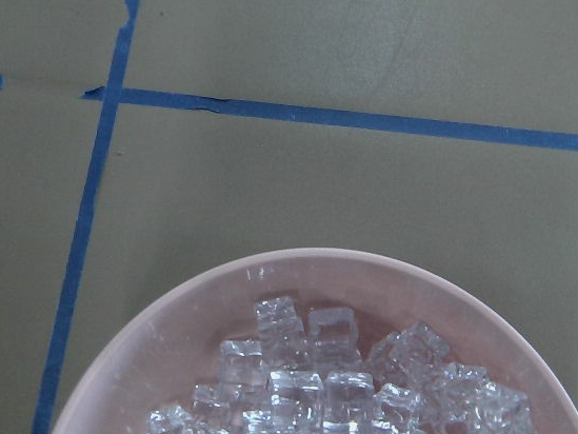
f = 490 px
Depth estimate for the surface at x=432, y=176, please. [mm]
289 mm
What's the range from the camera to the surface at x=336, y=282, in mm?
210 mm
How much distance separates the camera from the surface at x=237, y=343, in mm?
241 mm
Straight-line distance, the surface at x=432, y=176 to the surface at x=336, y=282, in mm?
115 mm
